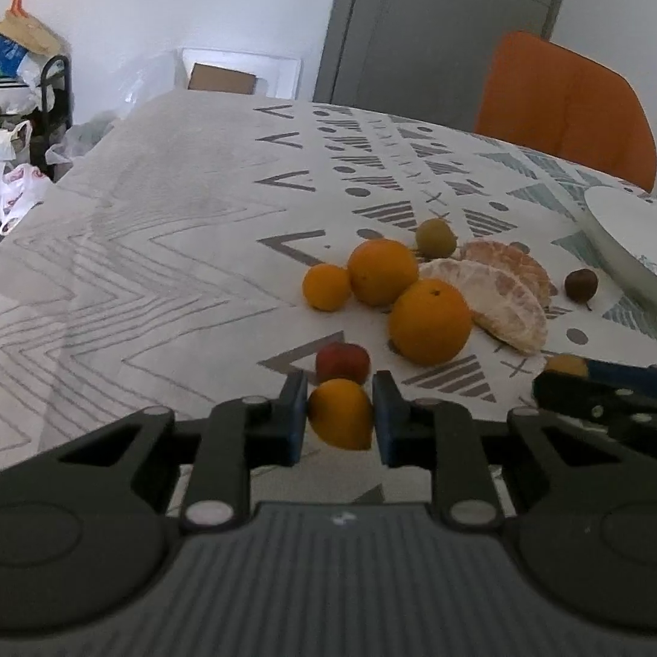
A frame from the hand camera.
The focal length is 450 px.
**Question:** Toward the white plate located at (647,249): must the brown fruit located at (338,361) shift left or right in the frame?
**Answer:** right

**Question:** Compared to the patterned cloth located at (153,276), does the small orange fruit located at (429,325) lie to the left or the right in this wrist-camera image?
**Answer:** right

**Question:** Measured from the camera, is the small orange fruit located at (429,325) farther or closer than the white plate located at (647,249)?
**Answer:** closer

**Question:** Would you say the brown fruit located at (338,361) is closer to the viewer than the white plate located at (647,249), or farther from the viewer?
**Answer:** closer

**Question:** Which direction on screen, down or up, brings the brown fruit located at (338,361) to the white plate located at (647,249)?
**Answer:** up

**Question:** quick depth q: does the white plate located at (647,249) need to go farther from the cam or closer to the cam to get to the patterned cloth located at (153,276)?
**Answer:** closer

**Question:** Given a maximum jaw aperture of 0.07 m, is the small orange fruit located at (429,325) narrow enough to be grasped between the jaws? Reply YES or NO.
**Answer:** YES

